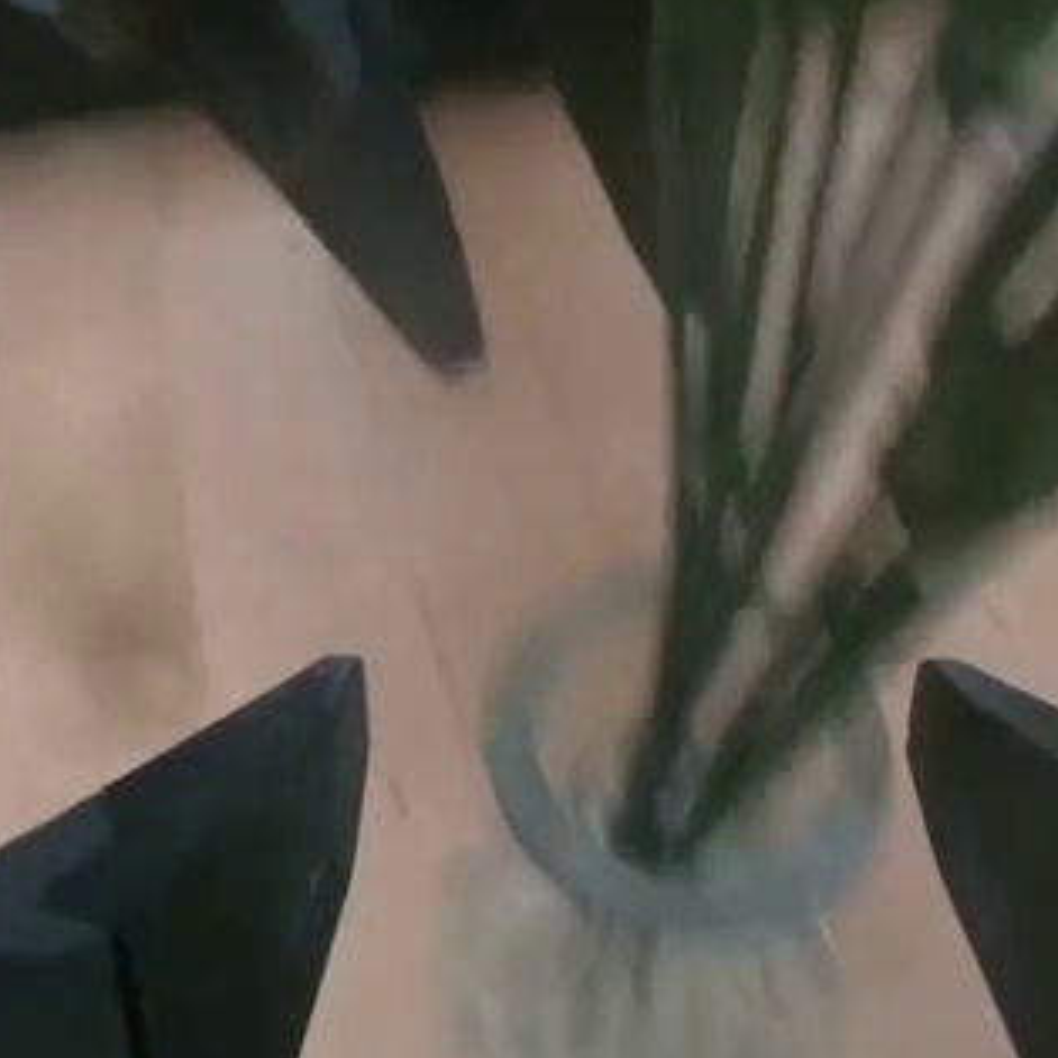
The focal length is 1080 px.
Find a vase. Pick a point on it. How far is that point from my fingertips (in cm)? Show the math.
Where the fingertips would meet: pixel (650, 725), depth ≈ 10.9 cm
Vase: pixel (641, 978), depth ≈ 17.7 cm
Forward = object depth - fingertip depth = 17.7 - 10.9 = 6.8 cm
Right of the fingertips ≈ 0.5 cm
Down from the fingertips ≈ 5.4 cm
Straight-line distance = √(forward² + right² + down²) = √(6.8² + 0.5² + 5.4²) = 8.7 cm
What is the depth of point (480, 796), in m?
0.195
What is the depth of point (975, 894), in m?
0.099
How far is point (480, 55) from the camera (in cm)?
32.2
